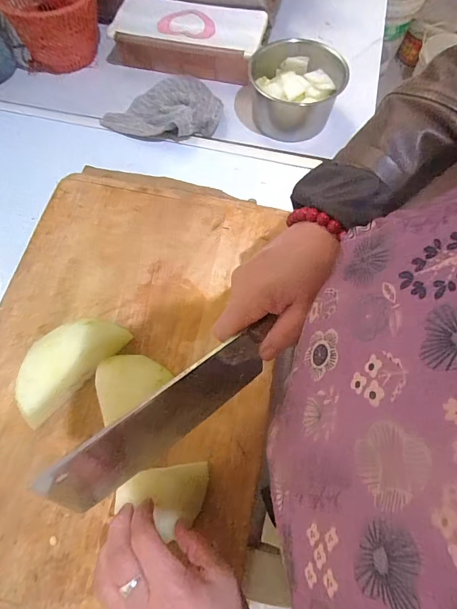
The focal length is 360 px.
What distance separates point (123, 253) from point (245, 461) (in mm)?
289

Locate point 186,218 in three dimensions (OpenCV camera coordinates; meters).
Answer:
(-0.058, -0.120, 0.489)

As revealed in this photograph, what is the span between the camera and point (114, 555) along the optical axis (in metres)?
0.269

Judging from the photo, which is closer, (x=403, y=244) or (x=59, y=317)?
(x=403, y=244)

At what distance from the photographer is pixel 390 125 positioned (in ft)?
0.890

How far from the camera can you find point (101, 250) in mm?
470

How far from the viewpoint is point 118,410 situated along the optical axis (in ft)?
1.062

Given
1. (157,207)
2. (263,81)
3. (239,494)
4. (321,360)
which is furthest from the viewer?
(263,81)

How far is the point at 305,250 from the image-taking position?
27.2 cm

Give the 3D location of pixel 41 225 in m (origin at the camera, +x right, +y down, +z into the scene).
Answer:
(-0.252, -0.108, 0.475)

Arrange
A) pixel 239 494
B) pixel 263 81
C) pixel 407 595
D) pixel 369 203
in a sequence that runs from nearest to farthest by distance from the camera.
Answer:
pixel 407 595 → pixel 369 203 → pixel 239 494 → pixel 263 81

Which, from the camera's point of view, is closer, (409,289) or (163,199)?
(409,289)

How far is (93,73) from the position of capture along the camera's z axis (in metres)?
0.710

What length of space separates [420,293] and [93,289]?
386 millimetres

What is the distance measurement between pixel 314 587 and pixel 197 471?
201mm

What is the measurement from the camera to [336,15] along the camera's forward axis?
858 mm

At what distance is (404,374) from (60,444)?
1.180 feet

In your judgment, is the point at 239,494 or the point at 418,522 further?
the point at 239,494

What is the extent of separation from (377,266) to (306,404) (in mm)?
86

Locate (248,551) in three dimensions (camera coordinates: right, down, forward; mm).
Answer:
(20, 247, 381)

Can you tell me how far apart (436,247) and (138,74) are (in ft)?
2.464

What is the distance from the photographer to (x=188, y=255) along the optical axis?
468 mm

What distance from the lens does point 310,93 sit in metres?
0.596
